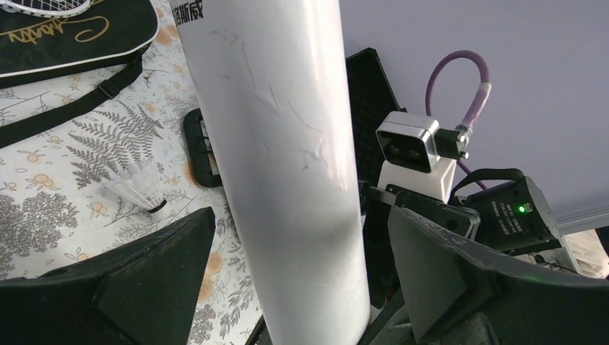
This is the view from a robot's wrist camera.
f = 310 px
If a curtain were drawn across the photo starting from the right edge, would the shuttlecock be hidden before the centre is? Answer: No
Two claims: the shuttlecock is to the left of the tube, or the shuttlecock is to the right of the tube, from the camera's view. Which direction appears in the false claim: right or left? Answer: Right
If your eyes travel down the frame, which of the shuttlecock or the tube is the final one they meet? Answer: The shuttlecock
Consider two claims. First: the tube is farther from the lens than the shuttlecock. Second: the shuttlecock is farther from the lens than the tube. Which one is correct, the second claim or the first claim? Answer: The second claim
Turn this picture through a half turn: is the bag at (56,47) then on the left or right of it? Answer: Right
Suppose the bag at (56,47) gets nudged to the left in the picture; would it end up more centred? Answer: No
